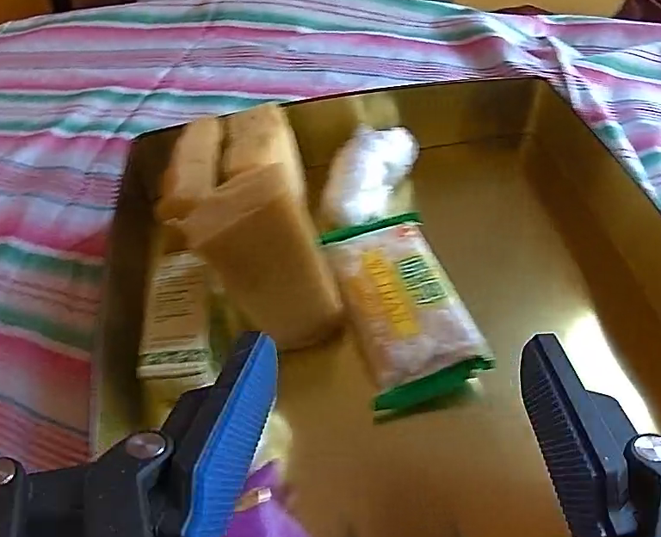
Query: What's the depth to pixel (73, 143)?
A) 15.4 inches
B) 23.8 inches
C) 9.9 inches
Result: A)
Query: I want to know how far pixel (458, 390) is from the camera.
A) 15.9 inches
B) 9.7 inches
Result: B)
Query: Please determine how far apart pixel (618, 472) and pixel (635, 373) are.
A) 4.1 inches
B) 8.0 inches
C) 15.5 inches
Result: B)
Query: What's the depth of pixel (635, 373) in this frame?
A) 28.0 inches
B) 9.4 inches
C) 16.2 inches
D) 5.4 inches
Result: B)
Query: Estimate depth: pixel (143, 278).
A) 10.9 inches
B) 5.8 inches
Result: A)
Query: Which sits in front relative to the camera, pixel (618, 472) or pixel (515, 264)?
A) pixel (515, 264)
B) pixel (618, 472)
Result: B)
